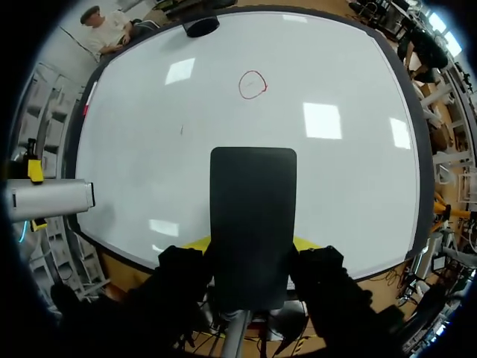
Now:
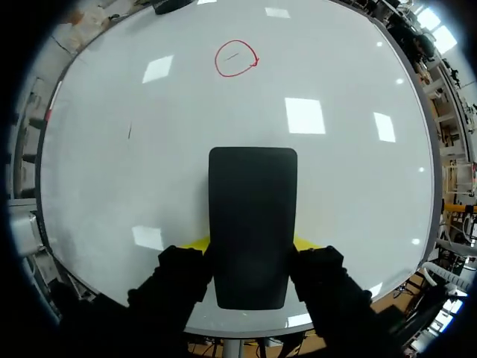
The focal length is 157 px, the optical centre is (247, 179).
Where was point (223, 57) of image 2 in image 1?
[245, 83]
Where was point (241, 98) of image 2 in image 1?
[256, 114]
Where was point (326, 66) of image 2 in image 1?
[315, 88]
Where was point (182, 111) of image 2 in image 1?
[219, 120]
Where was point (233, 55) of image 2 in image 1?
[251, 82]
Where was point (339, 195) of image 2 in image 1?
[317, 175]
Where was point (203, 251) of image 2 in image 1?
on the gripper
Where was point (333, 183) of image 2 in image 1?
[312, 167]
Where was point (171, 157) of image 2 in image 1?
[212, 147]
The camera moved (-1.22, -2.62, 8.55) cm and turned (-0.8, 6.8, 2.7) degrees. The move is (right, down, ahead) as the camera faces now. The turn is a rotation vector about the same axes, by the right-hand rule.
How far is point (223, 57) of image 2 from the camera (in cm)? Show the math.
In image 1: (245, 83)
Lens distortion: too large to triangulate
Depth: about 12.2 cm
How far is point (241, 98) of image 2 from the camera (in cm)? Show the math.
In image 1: (256, 114)
Lens distortion: too large to triangulate
Depth: about 12.2 cm
